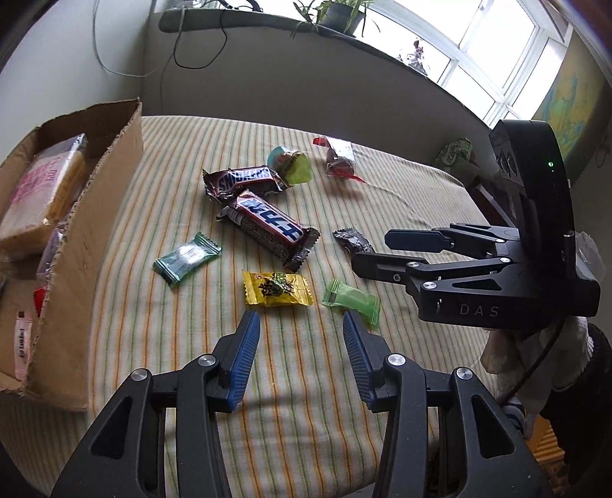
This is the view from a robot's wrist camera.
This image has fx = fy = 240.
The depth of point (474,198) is 74.8 centimetres.
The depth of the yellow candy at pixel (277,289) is 15.2 centimetres.
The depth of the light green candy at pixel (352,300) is 17.0 centimetres.
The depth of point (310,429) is 11.0 centimetres.
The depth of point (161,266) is 13.7 centimetres.
